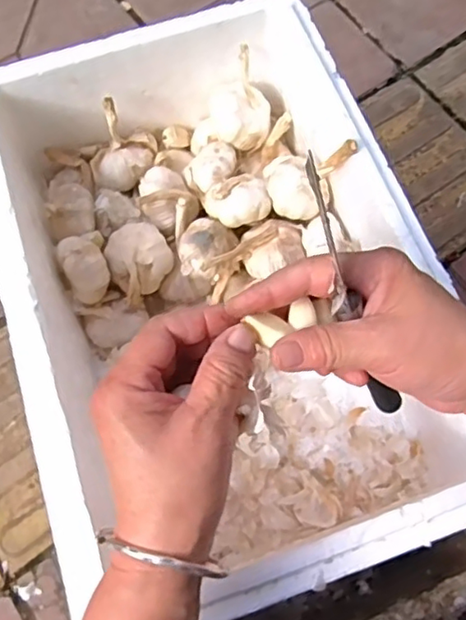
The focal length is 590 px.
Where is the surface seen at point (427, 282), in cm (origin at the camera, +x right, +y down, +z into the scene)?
(9.5, -1.3, 28.7)

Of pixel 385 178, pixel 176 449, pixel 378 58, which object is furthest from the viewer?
pixel 378 58

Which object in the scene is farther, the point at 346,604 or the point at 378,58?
the point at 378,58

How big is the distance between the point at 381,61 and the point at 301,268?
85.6 cm

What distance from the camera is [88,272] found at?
1.611 ft

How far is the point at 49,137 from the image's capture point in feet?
1.786

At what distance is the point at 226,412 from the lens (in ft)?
0.893

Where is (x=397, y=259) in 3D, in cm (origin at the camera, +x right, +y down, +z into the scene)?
(8.1, -2.5, 29.0)

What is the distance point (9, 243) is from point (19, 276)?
28 millimetres

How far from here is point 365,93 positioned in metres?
0.983

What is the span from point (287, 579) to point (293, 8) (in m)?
0.434

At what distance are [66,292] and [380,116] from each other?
66.2 centimetres

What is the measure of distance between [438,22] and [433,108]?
176 millimetres

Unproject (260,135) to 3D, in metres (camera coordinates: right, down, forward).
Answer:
(0.025, -0.160, 0.546)

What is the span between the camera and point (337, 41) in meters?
1.011

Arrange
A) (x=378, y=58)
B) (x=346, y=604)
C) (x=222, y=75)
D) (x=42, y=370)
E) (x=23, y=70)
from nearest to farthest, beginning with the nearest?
(x=42, y=370) → (x=23, y=70) → (x=222, y=75) → (x=346, y=604) → (x=378, y=58)

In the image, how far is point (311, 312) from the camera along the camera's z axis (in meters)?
0.303

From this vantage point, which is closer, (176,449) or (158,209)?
(176,449)

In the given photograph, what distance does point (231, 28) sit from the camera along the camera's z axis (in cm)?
49.6

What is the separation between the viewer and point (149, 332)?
284mm

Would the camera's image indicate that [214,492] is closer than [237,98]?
Yes

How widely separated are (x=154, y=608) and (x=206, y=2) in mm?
1052

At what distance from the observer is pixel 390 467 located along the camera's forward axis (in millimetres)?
488
